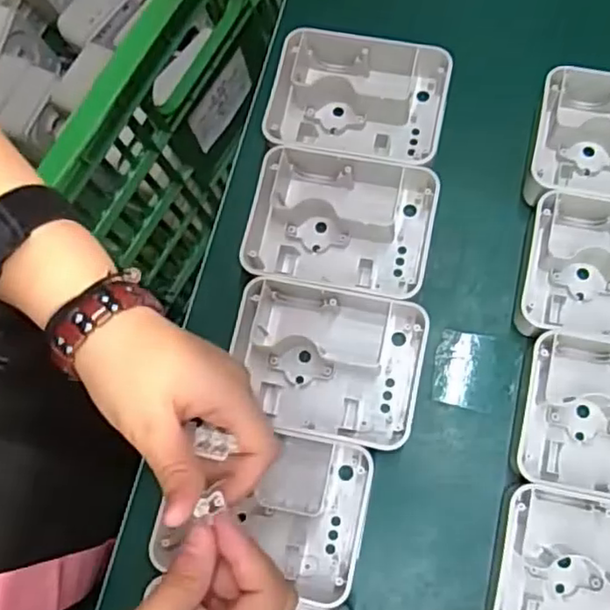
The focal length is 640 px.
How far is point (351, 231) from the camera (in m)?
0.44
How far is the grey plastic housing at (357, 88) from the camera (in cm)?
48.5
